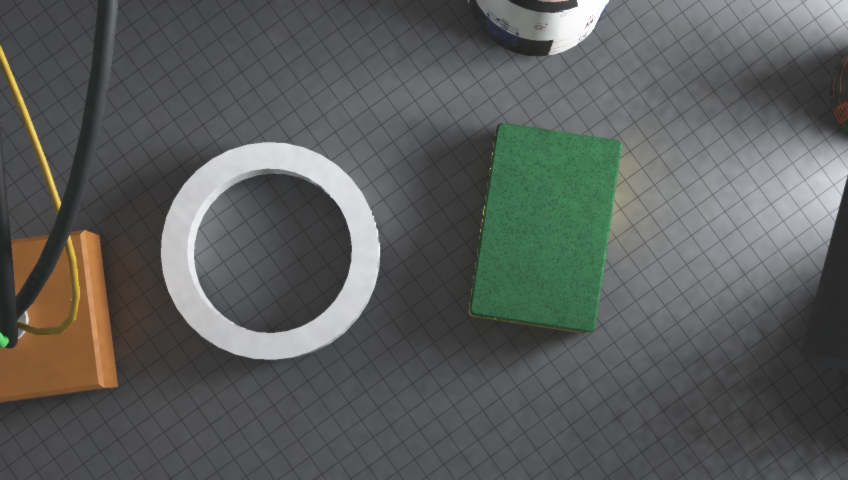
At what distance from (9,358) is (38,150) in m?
0.120

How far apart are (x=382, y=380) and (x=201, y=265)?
10.1cm

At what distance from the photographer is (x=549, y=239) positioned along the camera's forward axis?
0.910 metres

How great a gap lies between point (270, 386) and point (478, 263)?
11.7cm

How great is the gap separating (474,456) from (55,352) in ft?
0.657

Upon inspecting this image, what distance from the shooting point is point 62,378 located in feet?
2.943

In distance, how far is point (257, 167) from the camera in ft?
3.021

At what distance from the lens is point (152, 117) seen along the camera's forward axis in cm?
94.7

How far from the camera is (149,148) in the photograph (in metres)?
0.946

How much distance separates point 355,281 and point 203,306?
71mm

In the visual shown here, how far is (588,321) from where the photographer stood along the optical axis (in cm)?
90.8

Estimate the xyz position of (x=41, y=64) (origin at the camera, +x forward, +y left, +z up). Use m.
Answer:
(0.949, 0.182, 0.084)

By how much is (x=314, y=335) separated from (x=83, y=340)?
0.105m

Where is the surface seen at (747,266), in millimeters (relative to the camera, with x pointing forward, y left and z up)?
(940, -153, -13)

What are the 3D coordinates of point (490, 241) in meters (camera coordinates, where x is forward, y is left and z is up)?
(0.911, -0.030, -0.001)

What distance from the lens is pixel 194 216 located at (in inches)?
36.21

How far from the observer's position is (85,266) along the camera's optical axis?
2.955 ft

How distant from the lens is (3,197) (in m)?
0.816
